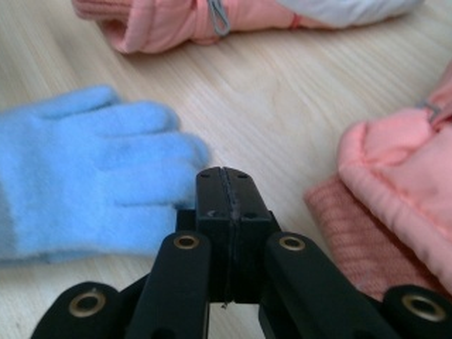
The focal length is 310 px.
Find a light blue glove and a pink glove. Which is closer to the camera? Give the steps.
Light blue glove: pixel (52, 180), depth ≈ 11.4 cm
Pink glove: pixel (147, 26), depth ≈ 14.3 cm
Comparison: 11.4 < 14.3
Closer: light blue glove
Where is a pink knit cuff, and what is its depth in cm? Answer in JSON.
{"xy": [379, 264], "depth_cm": 9.4}
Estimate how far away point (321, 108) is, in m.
0.159
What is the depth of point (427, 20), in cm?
18.9
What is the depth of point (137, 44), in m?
0.148
